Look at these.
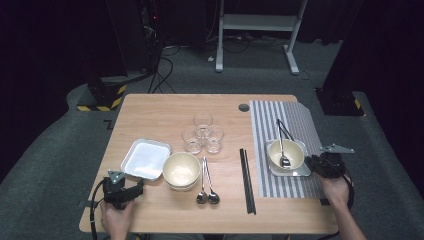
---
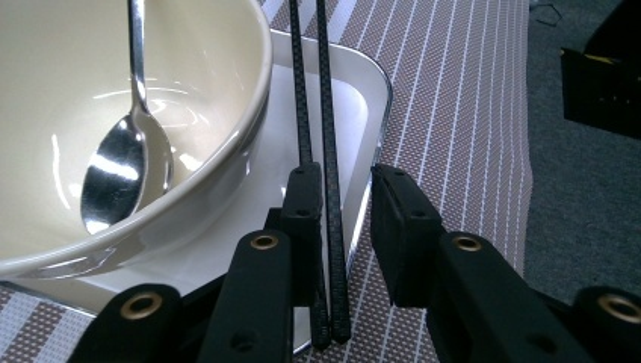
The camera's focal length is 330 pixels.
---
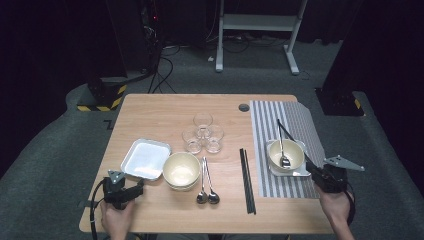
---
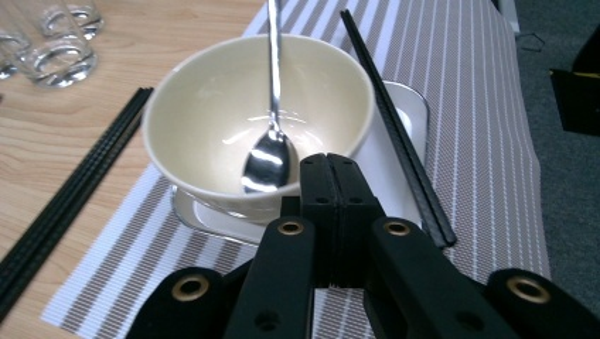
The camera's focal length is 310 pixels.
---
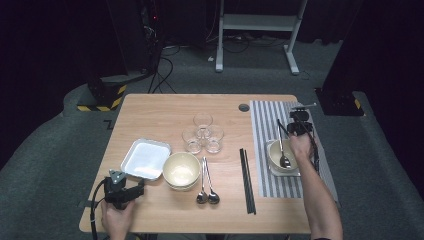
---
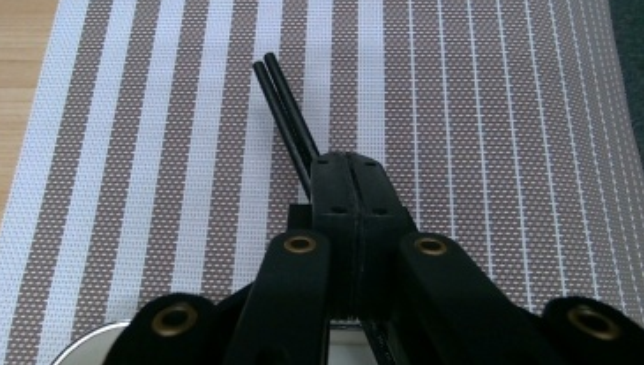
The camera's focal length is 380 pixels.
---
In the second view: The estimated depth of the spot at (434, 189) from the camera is 157 millimetres.
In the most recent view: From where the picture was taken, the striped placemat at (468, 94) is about 160 millimetres away.
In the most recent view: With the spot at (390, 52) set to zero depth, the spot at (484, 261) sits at -22 millimetres.
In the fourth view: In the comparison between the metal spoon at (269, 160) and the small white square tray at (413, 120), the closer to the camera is the metal spoon.
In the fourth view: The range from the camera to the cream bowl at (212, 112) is 201 millimetres.
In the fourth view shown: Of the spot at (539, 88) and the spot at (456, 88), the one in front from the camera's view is the spot at (456, 88).
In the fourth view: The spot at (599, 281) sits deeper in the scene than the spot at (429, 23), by 429 millimetres.
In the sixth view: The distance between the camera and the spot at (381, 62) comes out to 164 millimetres.
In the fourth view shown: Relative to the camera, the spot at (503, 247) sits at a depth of 184 millimetres.
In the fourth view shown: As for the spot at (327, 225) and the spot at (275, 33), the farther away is the spot at (275, 33).
